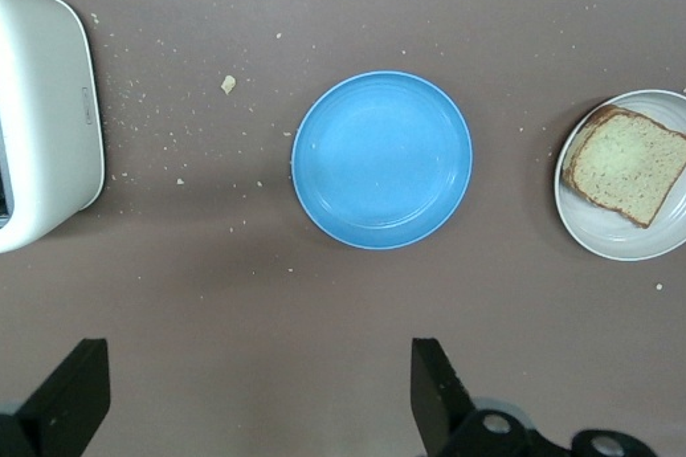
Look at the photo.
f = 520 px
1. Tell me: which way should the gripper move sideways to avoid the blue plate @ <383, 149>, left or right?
left
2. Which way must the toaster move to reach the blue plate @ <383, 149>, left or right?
right
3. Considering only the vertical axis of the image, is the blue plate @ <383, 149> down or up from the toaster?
down
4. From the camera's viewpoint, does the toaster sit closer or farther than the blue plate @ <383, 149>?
closer
